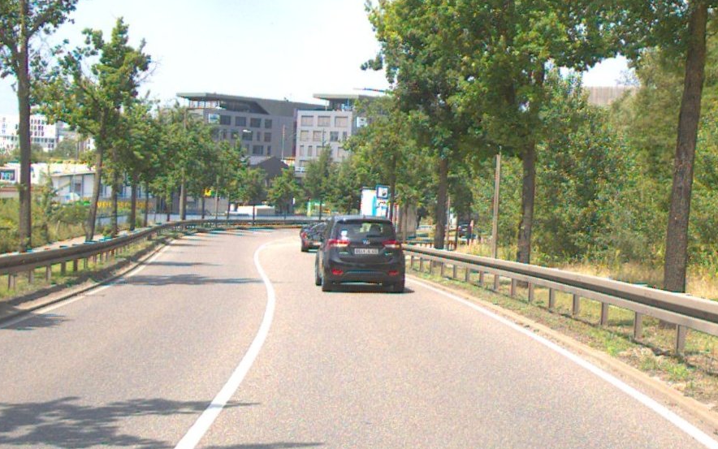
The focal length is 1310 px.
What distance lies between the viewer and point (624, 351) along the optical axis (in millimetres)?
14395

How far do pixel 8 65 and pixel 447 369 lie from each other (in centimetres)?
1783

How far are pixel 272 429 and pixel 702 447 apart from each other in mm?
3113

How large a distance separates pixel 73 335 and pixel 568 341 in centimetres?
643

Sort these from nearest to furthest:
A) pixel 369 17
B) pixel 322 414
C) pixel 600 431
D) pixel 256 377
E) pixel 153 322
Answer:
pixel 600 431, pixel 322 414, pixel 256 377, pixel 153 322, pixel 369 17

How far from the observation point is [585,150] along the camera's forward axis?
45602 mm

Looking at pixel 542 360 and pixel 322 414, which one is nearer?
pixel 322 414

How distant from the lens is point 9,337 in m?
17.1

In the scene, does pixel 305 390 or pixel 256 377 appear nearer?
pixel 305 390

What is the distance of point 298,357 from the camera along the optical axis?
14591 millimetres

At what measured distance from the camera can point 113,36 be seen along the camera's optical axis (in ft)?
133

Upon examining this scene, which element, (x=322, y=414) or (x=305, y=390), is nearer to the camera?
(x=322, y=414)

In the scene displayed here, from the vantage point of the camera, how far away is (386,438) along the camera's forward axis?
9.21 meters

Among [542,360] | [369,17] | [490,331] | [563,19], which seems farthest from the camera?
[369,17]

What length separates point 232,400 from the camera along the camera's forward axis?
11237 millimetres

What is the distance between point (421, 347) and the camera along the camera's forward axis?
51.9ft

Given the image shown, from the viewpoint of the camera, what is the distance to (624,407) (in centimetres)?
1066

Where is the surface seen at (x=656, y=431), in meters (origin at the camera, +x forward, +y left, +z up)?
(9.53, -2.19, -1.46)

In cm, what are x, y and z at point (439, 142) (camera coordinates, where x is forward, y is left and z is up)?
(3966, -243, 236)

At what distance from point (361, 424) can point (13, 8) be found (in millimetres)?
21704

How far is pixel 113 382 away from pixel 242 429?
3.15 meters

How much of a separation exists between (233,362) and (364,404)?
340 centimetres

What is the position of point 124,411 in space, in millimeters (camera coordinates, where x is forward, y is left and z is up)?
(10599, 1845, -1406)
